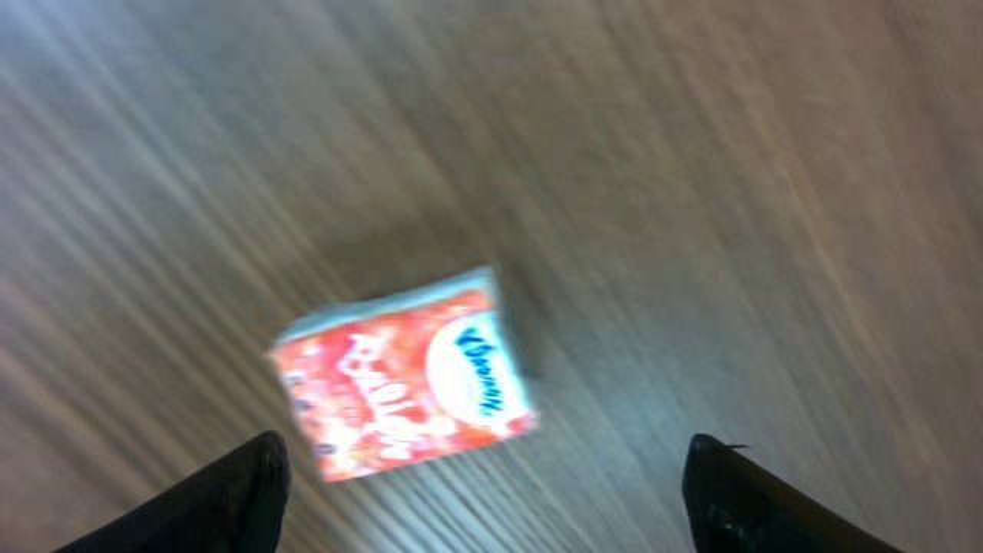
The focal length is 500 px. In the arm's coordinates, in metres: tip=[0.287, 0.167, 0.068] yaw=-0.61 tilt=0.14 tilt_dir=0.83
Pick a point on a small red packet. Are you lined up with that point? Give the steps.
Small red packet: pixel (397, 369)
Going straight down, the gripper lands at: (483, 347)
Offset right in the image ≈ -0.025 m
Offset up in the image ≈ -0.006 m
Image right, in the arm's axes = (cos(yaw), sin(yaw)) = (cos(-0.61), sin(-0.61)) = (0.820, -0.573)
Image up, in the arm's axes = (-sin(yaw), cos(yaw)) = (0.573, 0.820)
Move = offset right * image right + offset up * image up = -0.025 * (0.820, -0.573) + (-0.006) * (0.573, 0.820) = (-0.024, 0.009) m
Target = tip + move = (0.287, 0.167) + (-0.024, 0.009) = (0.263, 0.176) m
Distance to move = sqrt((-0.024)^2 + 0.009^2) = 0.026 m
Lined up (within 0.02 m)? 0.026 >= 0.02, so no
